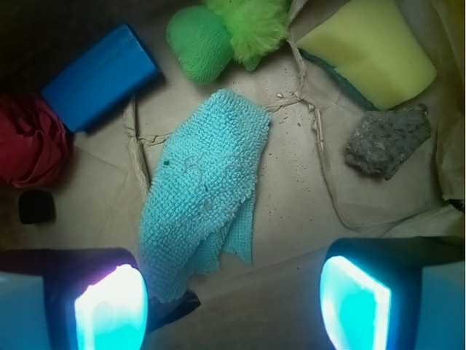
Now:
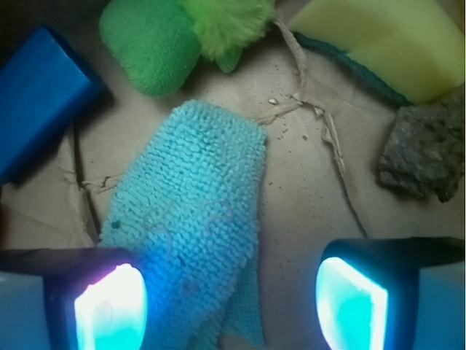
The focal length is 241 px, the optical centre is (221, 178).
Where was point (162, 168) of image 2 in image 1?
[199, 131]
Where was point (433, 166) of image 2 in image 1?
[378, 153]
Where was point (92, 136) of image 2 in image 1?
[148, 105]
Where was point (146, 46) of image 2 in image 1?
[198, 50]
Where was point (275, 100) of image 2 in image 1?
[281, 95]
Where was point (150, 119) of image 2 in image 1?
[190, 98]
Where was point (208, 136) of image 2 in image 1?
[231, 114]
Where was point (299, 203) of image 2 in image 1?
[288, 170]
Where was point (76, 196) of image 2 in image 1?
[135, 146]
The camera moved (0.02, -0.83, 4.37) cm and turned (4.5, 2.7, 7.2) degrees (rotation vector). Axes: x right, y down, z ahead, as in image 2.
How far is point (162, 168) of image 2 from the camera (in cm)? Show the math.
Match in image 1: (199, 131)
Lens distortion: small
Without the rotation = (199, 131) rotated by (-4.5, -2.7, -7.2) degrees = (183, 154)
Parallax in x = 183 − 162 = 21 px
Pixels from centre = 183 − 221 = -38 px
Depth = (focal length × move right − pixels from centre × move ahead) ÷ parallax = (241 × 0.02 − (-38) × 4.37) ÷ 21 = (4.82 − (-166.06)) ÷ 21 = 170.88 ÷ 21 = 8.1 cm
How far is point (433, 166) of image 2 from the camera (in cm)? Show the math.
Match in image 1: (378, 153)
Lens distortion: too large to triangulate
Depth by eye ≈ 7.0 cm
